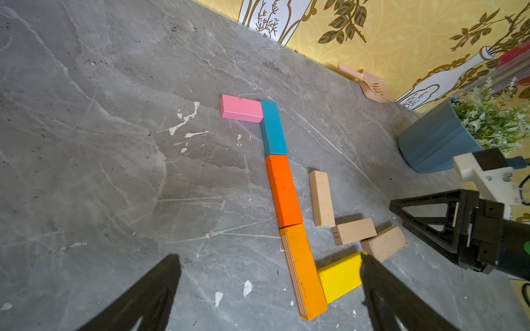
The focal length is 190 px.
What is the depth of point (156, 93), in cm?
23.0
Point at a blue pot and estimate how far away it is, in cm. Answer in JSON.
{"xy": [437, 138], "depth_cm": 37.5}
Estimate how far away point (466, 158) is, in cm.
22.5
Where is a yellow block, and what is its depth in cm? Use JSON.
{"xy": [339, 275], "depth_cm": 22.3}
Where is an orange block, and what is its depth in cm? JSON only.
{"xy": [312, 301], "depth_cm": 19.7}
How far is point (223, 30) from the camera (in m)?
0.342
